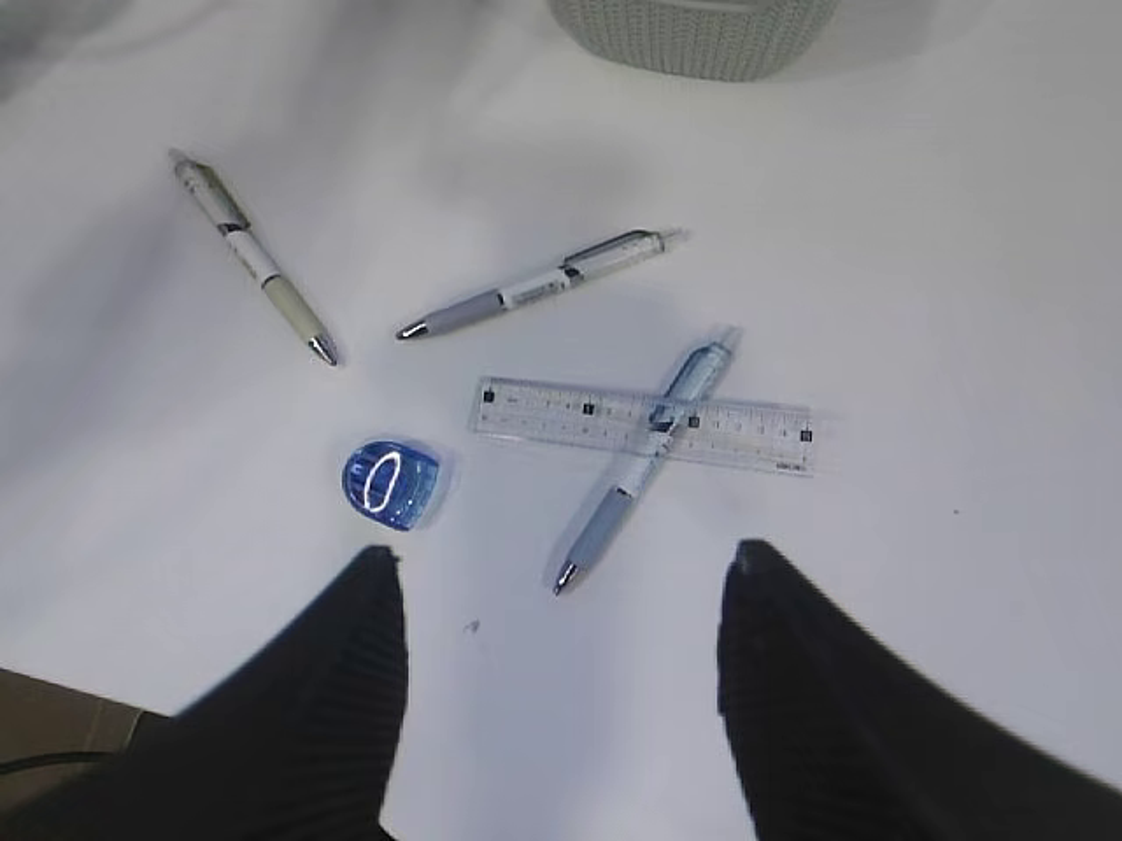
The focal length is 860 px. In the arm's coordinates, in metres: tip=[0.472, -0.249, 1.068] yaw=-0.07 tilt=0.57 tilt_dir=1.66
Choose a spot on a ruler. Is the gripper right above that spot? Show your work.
Ruler: pixel (726, 433)
Going straight down, the gripper lands at: (604, 521)
Error right in the image ≈ 0.056 m
Error up in the image ≈ 0.039 m
Image right, in the arm's axes = (cos(yaw), sin(yaw)) = (cos(-0.07), sin(-0.07)) = (0.998, -0.070)
Image up, in the arm's axes = (-sin(yaw), cos(yaw)) = (0.070, 0.998)
Move = error right × image right + error up × image up = 0.056 × (0.998, -0.070) + 0.039 × (0.070, 0.998) = (0.059, 0.035) m
Goal = tip + move = (0.472, -0.249) + (0.059, 0.035) = (0.531, -0.214) m
Length of the move = √(0.059² + 0.035²) = 0.069 m
Lined up (within 0.02 m)? 0.069 ≥ 0.02, so no
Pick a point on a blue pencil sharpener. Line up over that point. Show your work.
Blue pencil sharpener: pixel (388, 473)
Going straight down, the gripper lands at: (604, 521)
Error right in the image ≈ -0.098 m
Error up in the image ≈ 0.022 m
Image right, in the arm's axes = (cos(yaw), sin(yaw)) = (cos(-0.07), sin(-0.07)) = (0.998, -0.070)
Image up, in the arm's axes = (-sin(yaw), cos(yaw)) = (0.070, 0.998)
Move = error right × image right + error up × image up = -0.098 × (0.998, -0.070) + 0.022 × (0.070, 0.998) = (-0.096, 0.029) m
Goal = tip + move = (0.472, -0.249) + (-0.096, 0.029) = (0.376, -0.220) m
Length of the move = √((-0.096)² + 0.029²) = 0.100 m
Lined up before the move (within 0.02 m)? 0.100 ≥ 0.02, so no
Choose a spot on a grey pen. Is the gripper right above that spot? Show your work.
Grey pen: pixel (197, 176)
Going straight down, the gripper lands at: (604, 521)
Error right in the image ≈ -0.208 m
Error up in the image ≈ 0.177 m
Image right, in the arm's axes = (cos(yaw), sin(yaw)) = (cos(-0.07), sin(-0.07)) = (0.998, -0.070)
Image up, in the arm's axes = (-sin(yaw), cos(yaw)) = (0.070, 0.998)
Move = error right × image right + error up × image up = -0.208 × (0.998, -0.070) + 0.177 × (0.070, 0.998) = (-0.195, 0.191) m
Goal = tip + move = (0.472, -0.249) + (-0.195, 0.191) = (0.277, -0.058) m
Length of the move = √((-0.195)² + 0.191²) = 0.273 m
Lined up (within 0.02 m)? 0.273 ≥ 0.02, so no
